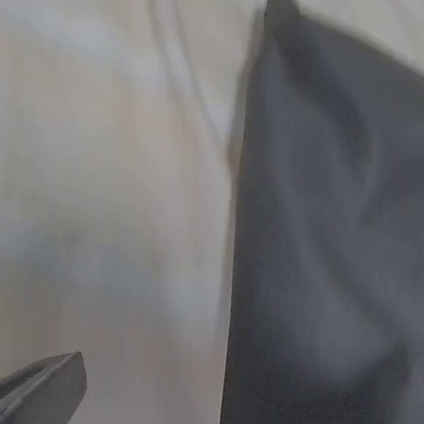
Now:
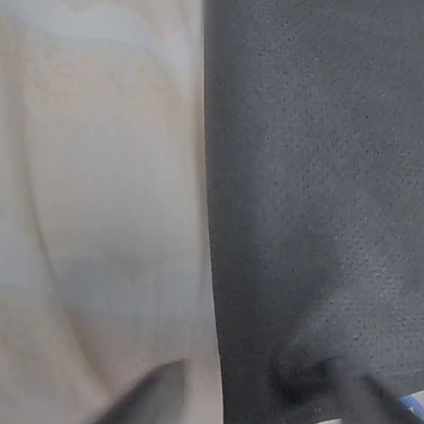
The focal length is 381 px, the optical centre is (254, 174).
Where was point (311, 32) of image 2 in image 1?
[313, 298]
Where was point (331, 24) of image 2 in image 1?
[335, 283]
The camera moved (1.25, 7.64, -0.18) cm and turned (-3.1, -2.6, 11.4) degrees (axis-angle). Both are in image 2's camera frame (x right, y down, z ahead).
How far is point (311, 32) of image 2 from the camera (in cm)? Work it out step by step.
Same point in image 1: (313, 298)
Lens distortion: too large to triangulate
Depth by eye ≈ 12.3 cm
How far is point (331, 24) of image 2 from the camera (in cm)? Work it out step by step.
Same point in image 1: (335, 283)
Lens distortion: too large to triangulate
Depth by eye ≈ 12.8 cm
